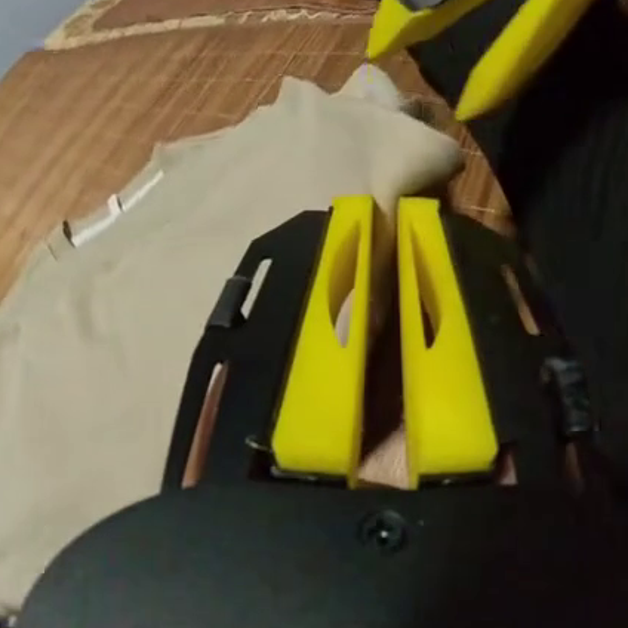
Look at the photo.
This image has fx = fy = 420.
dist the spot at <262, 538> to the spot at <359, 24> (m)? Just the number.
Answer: 0.64
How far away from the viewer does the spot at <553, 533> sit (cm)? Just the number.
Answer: 5
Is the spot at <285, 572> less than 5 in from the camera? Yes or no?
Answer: Yes
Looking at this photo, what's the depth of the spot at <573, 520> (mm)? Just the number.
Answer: 51
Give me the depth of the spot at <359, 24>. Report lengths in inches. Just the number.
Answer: 20
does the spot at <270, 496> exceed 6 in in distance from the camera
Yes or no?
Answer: No
